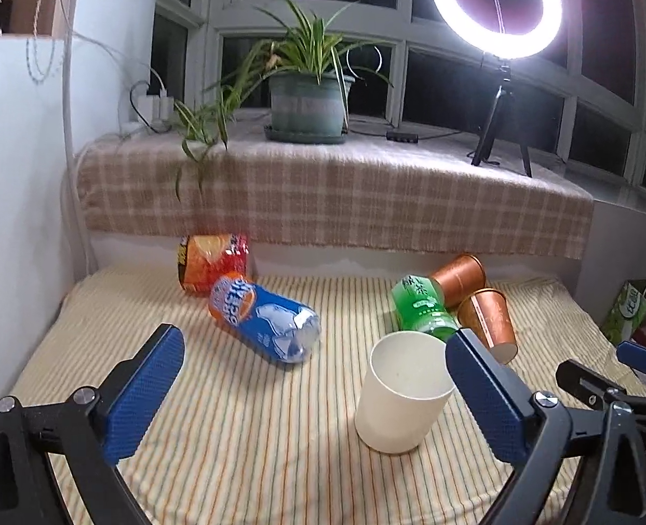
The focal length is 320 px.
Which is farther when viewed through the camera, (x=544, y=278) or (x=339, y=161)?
(x=544, y=278)

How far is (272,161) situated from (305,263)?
0.165 meters

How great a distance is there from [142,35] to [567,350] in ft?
3.379

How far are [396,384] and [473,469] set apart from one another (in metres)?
0.123

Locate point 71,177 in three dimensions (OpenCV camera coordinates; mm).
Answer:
(-422, -134, 400)

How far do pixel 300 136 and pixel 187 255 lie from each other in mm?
253

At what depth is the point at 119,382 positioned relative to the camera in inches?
2.61

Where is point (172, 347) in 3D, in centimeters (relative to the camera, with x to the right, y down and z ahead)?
(-4.8, 2.8, 9.3)

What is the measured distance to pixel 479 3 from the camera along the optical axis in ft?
1.306

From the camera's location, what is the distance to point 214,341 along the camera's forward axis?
1.214 feet

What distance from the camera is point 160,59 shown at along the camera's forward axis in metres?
0.772

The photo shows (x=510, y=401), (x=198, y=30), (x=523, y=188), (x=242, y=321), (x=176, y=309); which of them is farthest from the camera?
(x=198, y=30)

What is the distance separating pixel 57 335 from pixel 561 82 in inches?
75.43

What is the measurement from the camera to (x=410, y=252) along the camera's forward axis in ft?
1.633

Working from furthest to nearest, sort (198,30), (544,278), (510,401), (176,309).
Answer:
(198,30), (544,278), (176,309), (510,401)

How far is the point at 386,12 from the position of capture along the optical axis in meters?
0.920

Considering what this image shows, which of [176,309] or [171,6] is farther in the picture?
[171,6]

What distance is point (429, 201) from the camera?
1.497 ft

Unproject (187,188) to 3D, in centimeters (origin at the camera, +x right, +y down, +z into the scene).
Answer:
(-19.8, -10.7, 42.8)

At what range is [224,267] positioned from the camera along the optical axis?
1.351 feet

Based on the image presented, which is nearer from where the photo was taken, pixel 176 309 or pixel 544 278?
pixel 176 309

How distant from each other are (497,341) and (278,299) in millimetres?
261

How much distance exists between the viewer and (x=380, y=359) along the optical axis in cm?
26.3
